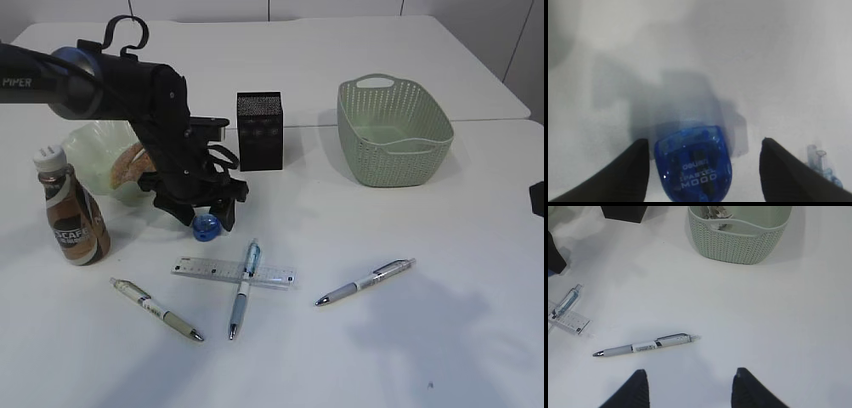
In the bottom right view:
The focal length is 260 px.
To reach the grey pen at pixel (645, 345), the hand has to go left.
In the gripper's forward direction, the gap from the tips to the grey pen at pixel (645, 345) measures 22.0 centimetres.
